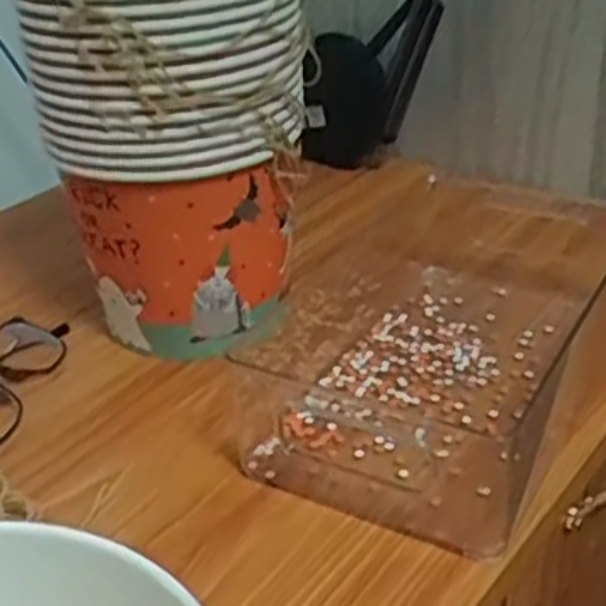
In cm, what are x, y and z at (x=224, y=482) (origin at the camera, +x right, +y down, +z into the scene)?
(-4.2, 9.6, 48.1)

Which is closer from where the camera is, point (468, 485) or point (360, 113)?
point (468, 485)

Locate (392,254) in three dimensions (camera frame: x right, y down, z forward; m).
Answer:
(0.064, -0.035, 0.656)

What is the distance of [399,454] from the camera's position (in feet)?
1.61

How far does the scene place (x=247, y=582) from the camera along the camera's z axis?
0.45 meters

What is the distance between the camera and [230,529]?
467 millimetres

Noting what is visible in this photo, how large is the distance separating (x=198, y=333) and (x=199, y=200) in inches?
3.66

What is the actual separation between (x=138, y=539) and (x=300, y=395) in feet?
0.44

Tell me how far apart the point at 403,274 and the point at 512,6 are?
0.887 feet

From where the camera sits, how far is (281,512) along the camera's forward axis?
0.47 metres

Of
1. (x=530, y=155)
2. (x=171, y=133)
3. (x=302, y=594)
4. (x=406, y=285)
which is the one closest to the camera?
(x=302, y=594)

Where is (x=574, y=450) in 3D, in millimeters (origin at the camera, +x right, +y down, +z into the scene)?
(133, 72, 447)

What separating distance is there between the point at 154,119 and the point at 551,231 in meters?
0.27

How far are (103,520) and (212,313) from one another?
0.513 feet

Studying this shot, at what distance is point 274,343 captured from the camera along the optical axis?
589 millimetres

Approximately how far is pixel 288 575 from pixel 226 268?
19.5 cm

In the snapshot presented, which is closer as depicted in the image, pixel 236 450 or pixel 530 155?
pixel 236 450

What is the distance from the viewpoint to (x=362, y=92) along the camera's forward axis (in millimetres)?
812

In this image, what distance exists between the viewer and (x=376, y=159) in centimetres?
83.3

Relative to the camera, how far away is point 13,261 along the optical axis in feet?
1.98

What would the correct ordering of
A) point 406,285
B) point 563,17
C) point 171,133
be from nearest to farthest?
point 171,133, point 406,285, point 563,17

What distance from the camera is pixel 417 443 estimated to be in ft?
1.66

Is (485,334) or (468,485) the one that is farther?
(485,334)
